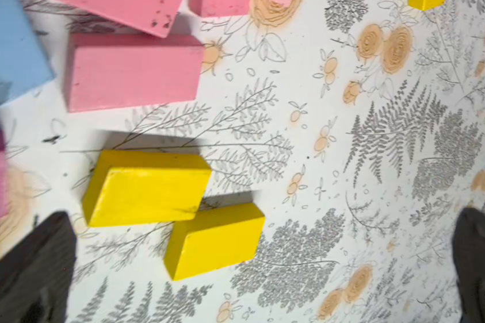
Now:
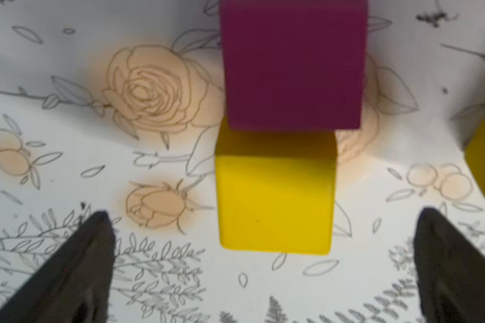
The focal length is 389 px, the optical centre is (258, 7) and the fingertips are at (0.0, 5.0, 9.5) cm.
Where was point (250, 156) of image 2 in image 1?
out of view
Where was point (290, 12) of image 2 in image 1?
out of view
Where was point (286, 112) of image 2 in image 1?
out of view
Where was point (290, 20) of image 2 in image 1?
out of view
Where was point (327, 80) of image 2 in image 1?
out of view
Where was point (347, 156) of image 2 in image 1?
[5, 231]
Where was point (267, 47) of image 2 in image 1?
out of view
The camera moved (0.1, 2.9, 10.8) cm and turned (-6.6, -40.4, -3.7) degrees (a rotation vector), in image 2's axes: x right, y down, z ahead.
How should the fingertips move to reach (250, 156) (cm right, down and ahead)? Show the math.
In image 1: out of view, so can't triangulate
Depth by eye ≈ 9.1 cm
Right of the camera ≈ -0.2 cm
Down from the camera ≈ 3.3 cm
From the fingertips = (right, down, depth) − fingertips = (-0.2, 3.3, 9.1) − (0.0, 5.0, 9.5) = (-0.2, -1.7, -0.4) cm
If I closed now, would that point be between the fingertips? maybe
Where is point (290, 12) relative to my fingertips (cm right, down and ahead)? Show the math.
In image 1: out of view, so can't triangulate
Depth by eye ≈ 7.7 cm
Right of the camera = (x − centre x) × depth ÷ focal length = (290 − 258) × 7.7 ÷ 389 = 0.6 cm
Down from the camera = (y − centre y) × depth ÷ focal length = (12 − 7) × 7.7 ÷ 389 = 0.1 cm
From the fingertips = (right, down, depth) − fingertips = (0.6, 0.1, 7.7) − (0.0, 5.0, 9.5) = (0.6, -4.9, -1.8) cm
If I closed now, would that point be between the fingertips? no
